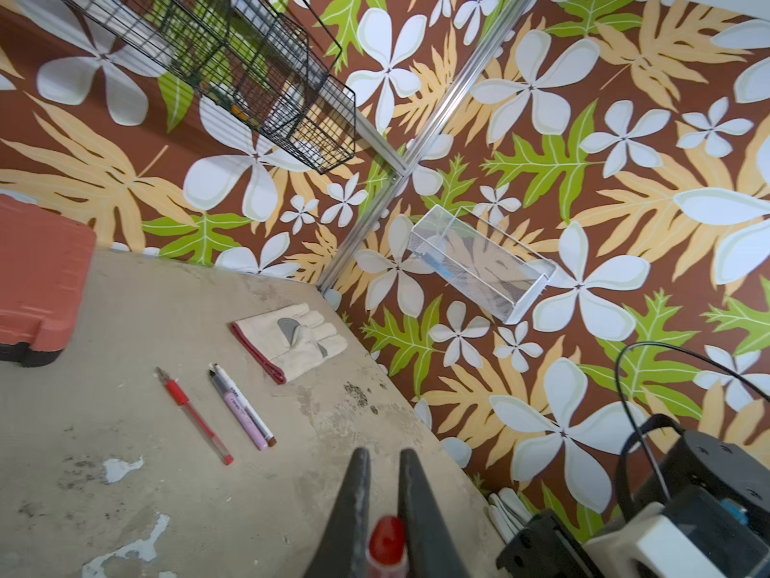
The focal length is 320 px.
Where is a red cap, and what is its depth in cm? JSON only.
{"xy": [386, 543], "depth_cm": 7.3}
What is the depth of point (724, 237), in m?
0.56
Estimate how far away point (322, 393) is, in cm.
55.5
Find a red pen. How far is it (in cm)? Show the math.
Pixel: (168, 380)
Edge pixels: (157, 367), (230, 463)
Span in pixels = sqrt((230 - 157)^2 + (463 - 367)^2) = 121 px
Real span: about 13.7 cm
Distance = focal length * real span / span in pixels = 320 * 13.7 / 121 = 36.2 cm
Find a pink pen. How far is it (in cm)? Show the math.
Pixel: (226, 392)
Edge pixels: (210, 369), (264, 449)
Span in pixels = sqrt((264 - 210)^2 + (449 - 369)^2) = 97 px
Real span: about 12.3 cm
Distance = focal length * real span / span in pixels = 320 * 12.3 / 97 = 40.6 cm
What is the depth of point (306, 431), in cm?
46.6
